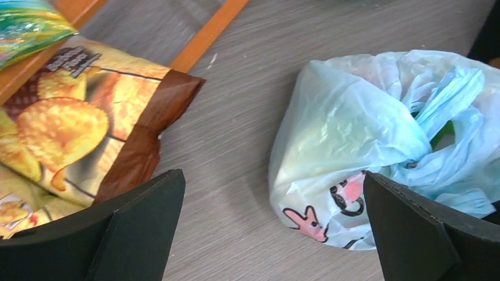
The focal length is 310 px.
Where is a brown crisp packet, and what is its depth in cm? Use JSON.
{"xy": [82, 129], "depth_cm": 26.7}
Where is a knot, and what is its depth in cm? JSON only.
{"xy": [421, 153], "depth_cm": 28.0}
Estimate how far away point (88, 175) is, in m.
0.28
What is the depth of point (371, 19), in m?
0.45
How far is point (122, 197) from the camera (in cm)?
10.6
